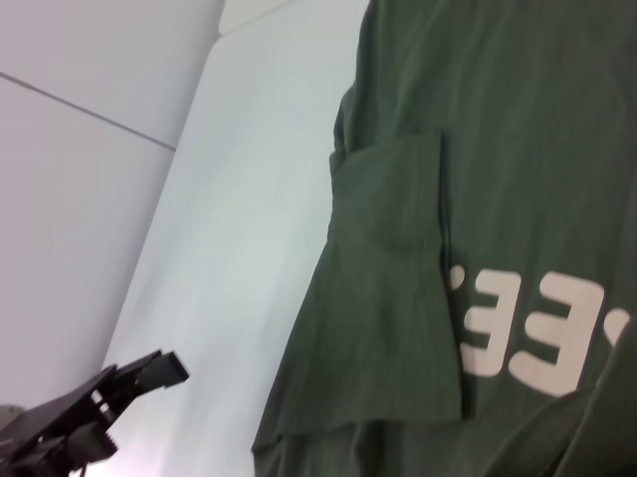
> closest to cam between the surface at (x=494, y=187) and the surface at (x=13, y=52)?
The surface at (x=494, y=187)
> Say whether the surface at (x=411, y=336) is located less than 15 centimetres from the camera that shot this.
No
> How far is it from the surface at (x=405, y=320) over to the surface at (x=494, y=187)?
9 centimetres
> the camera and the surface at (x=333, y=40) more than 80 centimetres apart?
No
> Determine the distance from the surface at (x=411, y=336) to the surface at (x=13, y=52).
63 centimetres
